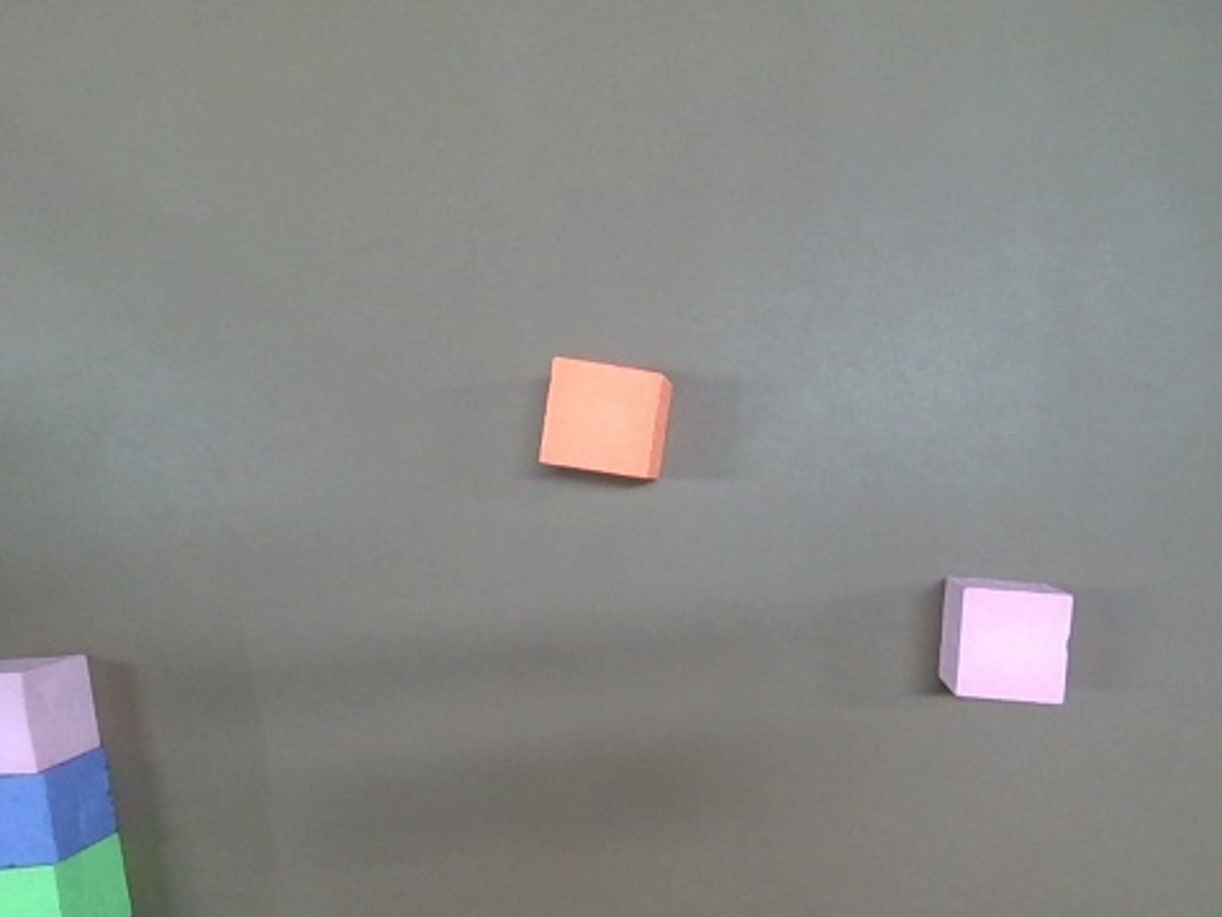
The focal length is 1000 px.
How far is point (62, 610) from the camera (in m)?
0.646
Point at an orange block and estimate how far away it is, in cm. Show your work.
Location: (609, 409)
Edge pixels: (547, 410), (666, 428)
Size in pixels = √((666 - 547)² + (428 - 410)²) = 120 px
True size ≈ 6.7 cm
Depth = focal length × true size / size in pixels = 1000 × 6.7 / 120 = 55.8 cm
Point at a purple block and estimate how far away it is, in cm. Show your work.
Location: (21, 820)
Edge pixels: (29, 777), (47, 863)
Size in pixels = √((47 - 29)² + (863 - 777)²) = 88 px
True size ≈ 5.3 cm
Depth = focal length × true size / size in pixels = 1000 × 5.3 / 88 = 60.2 cm
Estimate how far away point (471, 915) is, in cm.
64.9
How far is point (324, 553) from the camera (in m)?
0.631
